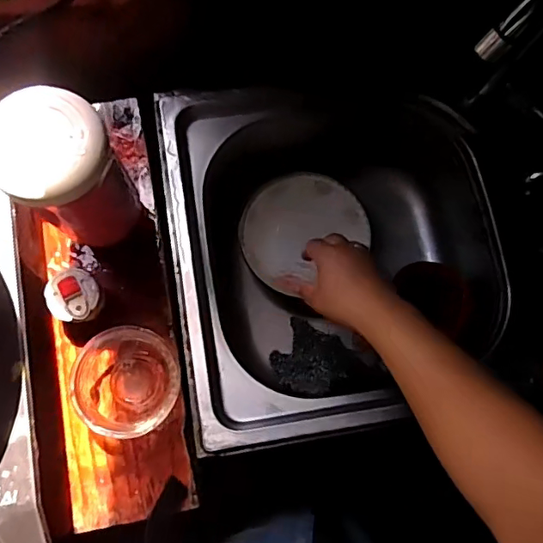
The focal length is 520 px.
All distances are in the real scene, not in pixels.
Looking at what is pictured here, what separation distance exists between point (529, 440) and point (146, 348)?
0.327 meters

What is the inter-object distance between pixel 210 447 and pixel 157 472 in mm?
52

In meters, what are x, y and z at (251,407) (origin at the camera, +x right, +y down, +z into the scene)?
(-0.020, 0.135, 0.518)

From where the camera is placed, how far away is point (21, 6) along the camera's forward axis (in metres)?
0.506

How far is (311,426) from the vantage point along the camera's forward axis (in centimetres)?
49.2

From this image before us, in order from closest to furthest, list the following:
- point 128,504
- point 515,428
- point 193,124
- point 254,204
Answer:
point 515,428 < point 128,504 < point 193,124 < point 254,204

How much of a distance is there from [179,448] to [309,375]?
186 millimetres

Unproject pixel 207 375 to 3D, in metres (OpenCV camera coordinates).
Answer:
(-0.062, 0.100, 0.507)

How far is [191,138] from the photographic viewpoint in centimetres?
57.9

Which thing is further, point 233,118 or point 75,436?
point 233,118

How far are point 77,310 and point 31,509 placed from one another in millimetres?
162

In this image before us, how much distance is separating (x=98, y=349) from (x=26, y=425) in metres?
0.088

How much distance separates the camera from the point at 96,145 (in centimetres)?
35.6

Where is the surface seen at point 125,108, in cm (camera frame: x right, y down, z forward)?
(-15.5, -17.3, 55.7)

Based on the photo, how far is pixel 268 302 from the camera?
0.697 meters

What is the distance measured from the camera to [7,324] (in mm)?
415

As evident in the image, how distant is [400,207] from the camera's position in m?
0.730

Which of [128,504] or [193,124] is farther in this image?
[193,124]

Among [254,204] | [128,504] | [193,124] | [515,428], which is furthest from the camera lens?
[254,204]

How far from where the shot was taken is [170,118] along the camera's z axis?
570mm

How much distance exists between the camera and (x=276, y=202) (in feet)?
2.260

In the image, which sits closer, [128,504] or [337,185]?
[128,504]

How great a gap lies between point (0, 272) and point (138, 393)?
0.160 meters
